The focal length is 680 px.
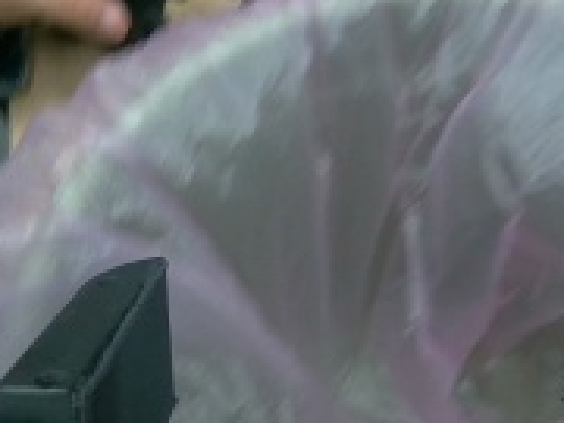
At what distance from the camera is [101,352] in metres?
0.076

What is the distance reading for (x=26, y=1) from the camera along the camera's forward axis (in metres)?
0.369

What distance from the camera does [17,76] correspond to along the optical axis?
0.420 m

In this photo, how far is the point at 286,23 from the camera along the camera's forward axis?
20.0cm

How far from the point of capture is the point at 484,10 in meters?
0.203
